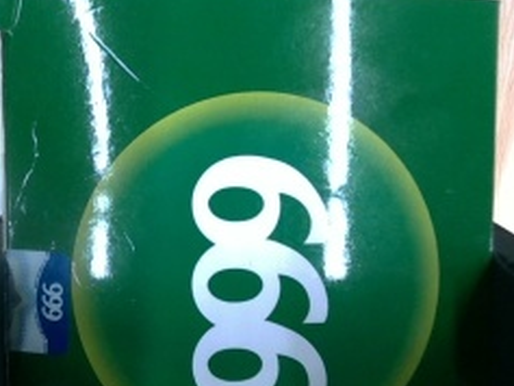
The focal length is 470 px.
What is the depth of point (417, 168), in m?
0.07
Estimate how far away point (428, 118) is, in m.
0.07
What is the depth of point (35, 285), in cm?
7.3
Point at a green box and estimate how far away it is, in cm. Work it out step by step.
Position in the image: (250, 124)
Opposite edges: (7, 225), (491, 225)
Size in the image = 491 - 7 = 484 px
True size ~ 7.5 cm
Depth = focal length * true size / size in the image = 470 * 7.5 / 484 = 7.3 cm
